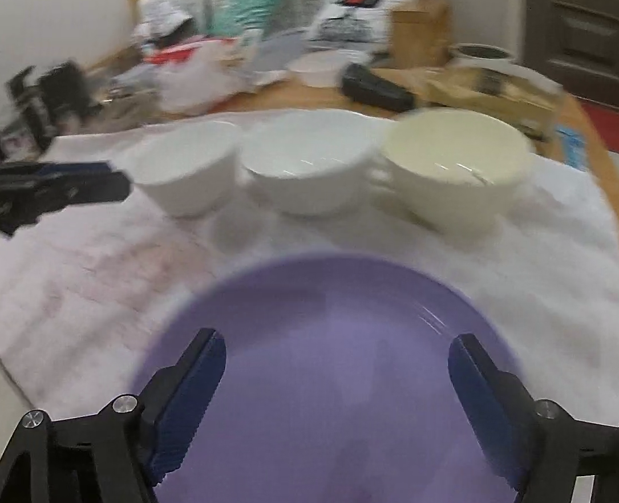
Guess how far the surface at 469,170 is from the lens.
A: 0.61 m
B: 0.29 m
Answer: B
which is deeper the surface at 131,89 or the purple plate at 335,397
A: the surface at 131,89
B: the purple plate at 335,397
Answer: A
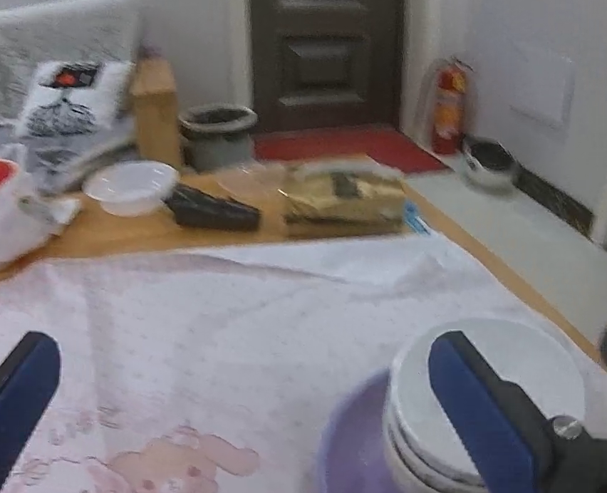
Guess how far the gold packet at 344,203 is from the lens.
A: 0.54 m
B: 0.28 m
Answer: A
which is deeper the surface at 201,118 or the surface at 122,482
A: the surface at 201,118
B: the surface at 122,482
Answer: A
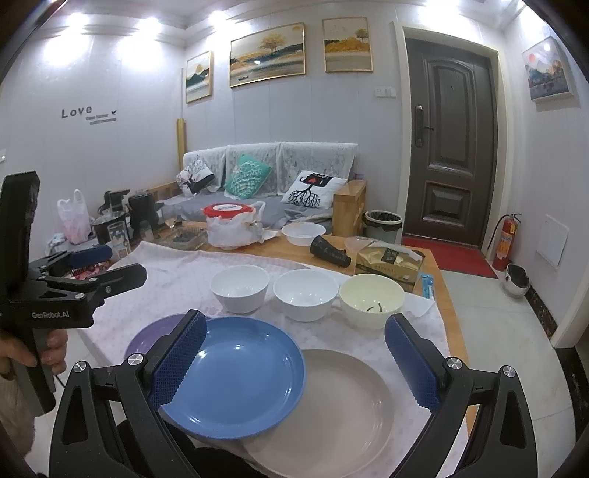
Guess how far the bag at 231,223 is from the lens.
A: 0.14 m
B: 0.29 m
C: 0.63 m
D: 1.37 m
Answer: C
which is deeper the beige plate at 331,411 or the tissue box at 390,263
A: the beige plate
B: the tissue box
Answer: B
